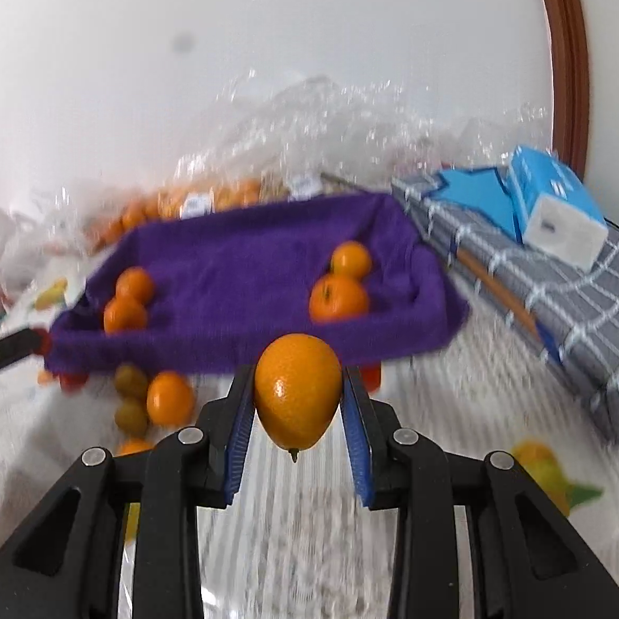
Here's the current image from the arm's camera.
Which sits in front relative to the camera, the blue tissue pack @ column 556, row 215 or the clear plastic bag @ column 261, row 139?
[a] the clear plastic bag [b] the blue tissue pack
b
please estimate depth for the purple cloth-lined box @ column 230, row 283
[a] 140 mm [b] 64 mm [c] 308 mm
c
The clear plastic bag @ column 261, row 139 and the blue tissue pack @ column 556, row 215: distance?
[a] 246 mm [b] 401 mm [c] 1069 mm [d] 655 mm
b
